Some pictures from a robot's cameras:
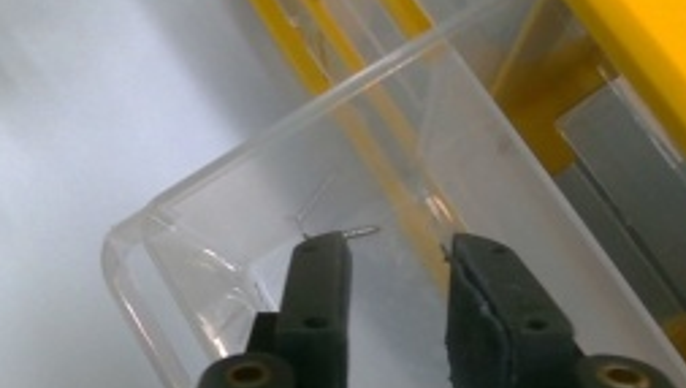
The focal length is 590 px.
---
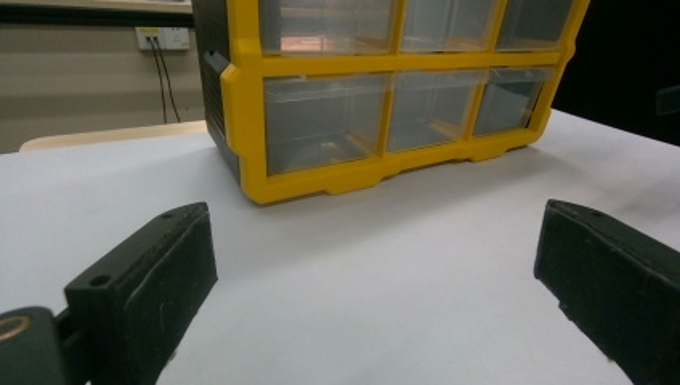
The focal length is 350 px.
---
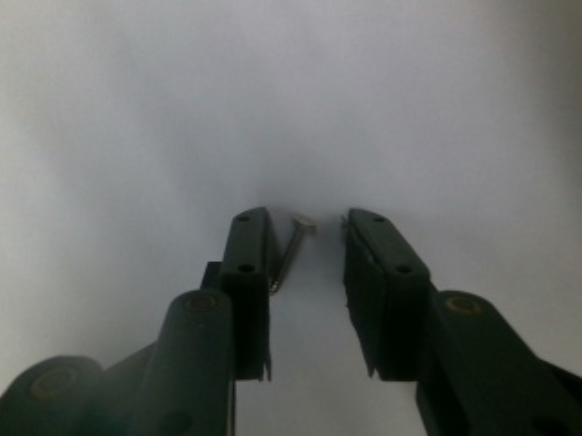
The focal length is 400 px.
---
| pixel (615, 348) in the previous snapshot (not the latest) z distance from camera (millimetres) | 63 |
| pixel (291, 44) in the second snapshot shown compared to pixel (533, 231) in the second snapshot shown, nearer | pixel (291, 44) in the second snapshot shown |
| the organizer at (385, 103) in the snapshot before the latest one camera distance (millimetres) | 312 |
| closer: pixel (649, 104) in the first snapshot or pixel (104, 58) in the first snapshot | pixel (649, 104) in the first snapshot |
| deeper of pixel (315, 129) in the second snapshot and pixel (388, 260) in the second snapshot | pixel (315, 129) in the second snapshot |
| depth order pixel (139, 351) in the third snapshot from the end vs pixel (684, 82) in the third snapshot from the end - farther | pixel (139, 351) in the third snapshot from the end |
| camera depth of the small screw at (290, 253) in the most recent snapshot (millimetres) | 111 |
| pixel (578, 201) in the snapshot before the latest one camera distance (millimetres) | 350 |
